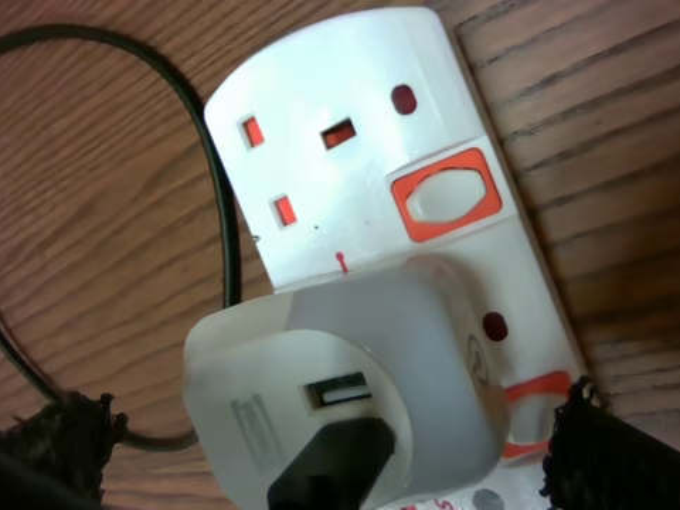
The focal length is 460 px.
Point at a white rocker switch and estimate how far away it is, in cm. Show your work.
Position in the image: (448, 194)
Edges: (412, 208), (482, 184)
Apparent size = √((482 − 412)² + (208 − 184)²) = 74 px
Actual size ≈ 1.6 cm
Distance from the camera = focal length × actual size ÷ apparent size = 460 × 1.6 ÷ 74 = 9.9 cm
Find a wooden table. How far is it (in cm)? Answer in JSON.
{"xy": [650, 129], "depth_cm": 10.4}
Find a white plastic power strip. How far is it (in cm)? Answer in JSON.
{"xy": [353, 157], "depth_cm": 10.9}
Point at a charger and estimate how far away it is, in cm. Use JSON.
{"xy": [438, 354], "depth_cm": 7.8}
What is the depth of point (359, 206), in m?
0.110
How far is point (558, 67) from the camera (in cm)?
10.9
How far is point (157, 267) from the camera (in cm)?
18.0
